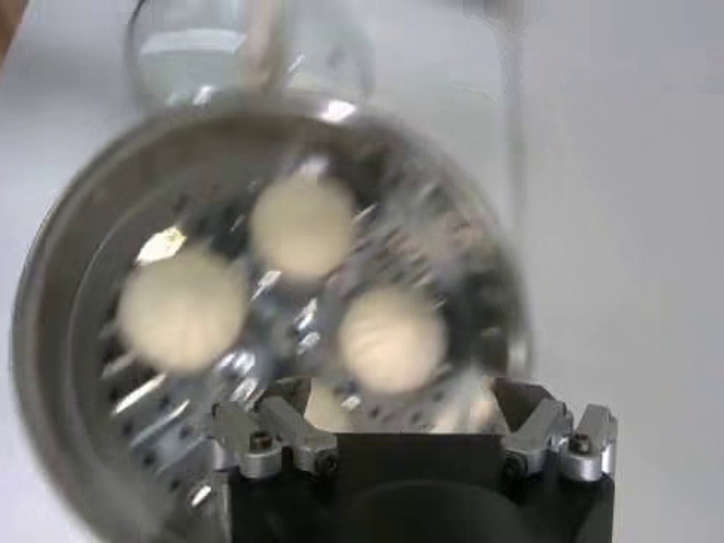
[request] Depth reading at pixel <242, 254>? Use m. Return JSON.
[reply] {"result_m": 0.352}
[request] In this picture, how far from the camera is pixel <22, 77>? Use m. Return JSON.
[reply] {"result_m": 0.503}
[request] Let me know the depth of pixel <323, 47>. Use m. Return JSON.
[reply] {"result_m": 0.613}
